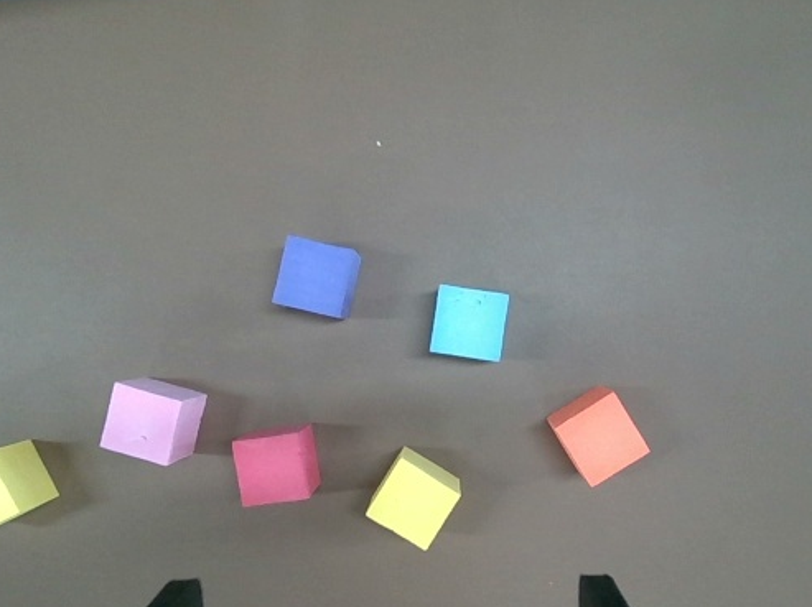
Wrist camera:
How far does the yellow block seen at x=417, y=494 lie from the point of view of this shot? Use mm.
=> 554 mm
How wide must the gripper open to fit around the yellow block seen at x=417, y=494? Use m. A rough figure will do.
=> 0.06 m
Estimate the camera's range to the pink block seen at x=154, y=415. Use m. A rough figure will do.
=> 0.55 m
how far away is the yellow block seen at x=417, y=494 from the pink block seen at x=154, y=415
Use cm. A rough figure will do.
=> 24 cm
